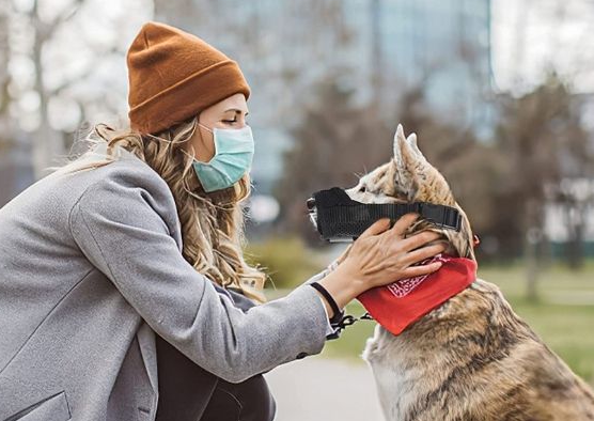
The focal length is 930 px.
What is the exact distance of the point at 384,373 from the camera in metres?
3.09

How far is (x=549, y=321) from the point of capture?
17.3 metres

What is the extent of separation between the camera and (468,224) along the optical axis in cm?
309

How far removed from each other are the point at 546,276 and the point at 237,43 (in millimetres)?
17157

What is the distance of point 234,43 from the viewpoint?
29.5 m

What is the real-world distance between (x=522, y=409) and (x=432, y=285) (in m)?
0.47

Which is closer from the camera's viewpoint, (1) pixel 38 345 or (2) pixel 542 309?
(1) pixel 38 345

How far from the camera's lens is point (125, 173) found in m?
2.79

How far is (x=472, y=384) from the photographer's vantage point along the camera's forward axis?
2.89 meters

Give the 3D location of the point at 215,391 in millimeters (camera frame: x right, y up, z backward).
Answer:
(-285, -632, -3241)

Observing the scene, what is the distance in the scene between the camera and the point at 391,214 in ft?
9.82

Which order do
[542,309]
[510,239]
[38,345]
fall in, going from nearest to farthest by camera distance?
1. [38,345]
2. [542,309]
3. [510,239]

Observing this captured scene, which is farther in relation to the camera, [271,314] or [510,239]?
[510,239]

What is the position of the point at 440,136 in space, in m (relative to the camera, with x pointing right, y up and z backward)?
(5.67, 2.93, -36.69)

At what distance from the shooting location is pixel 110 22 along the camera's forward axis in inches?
740

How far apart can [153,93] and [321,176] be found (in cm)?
3817

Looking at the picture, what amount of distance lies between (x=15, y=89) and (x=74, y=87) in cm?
268

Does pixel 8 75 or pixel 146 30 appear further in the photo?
pixel 8 75

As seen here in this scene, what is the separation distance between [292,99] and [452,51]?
903cm

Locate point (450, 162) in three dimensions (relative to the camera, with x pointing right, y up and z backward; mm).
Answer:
(5873, 1821, -35603)

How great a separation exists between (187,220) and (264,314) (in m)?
0.55

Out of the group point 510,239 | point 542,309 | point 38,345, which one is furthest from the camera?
point 510,239

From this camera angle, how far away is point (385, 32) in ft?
211
